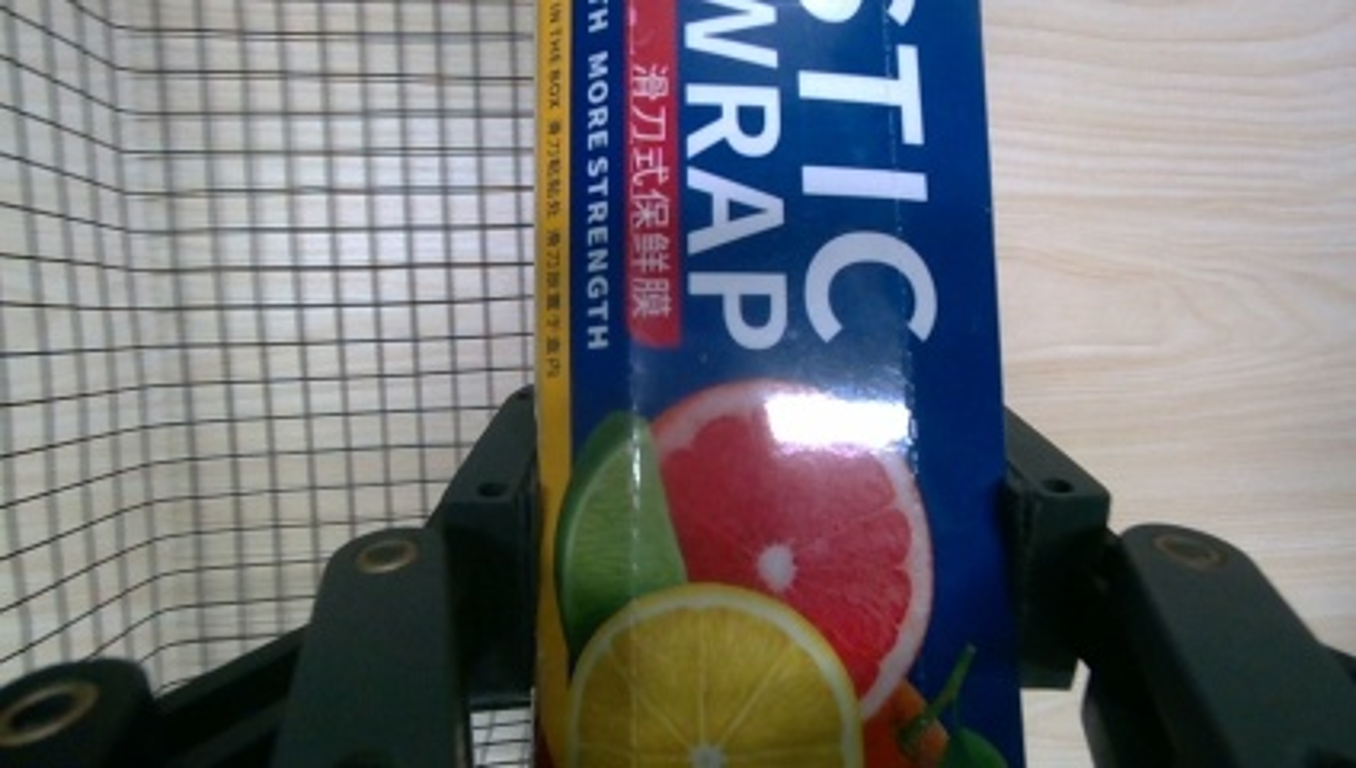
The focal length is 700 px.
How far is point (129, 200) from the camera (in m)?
0.230
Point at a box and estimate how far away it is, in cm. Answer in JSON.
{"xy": [775, 619], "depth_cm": 7.2}
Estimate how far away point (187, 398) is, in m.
0.238
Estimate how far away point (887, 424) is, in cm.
7.6
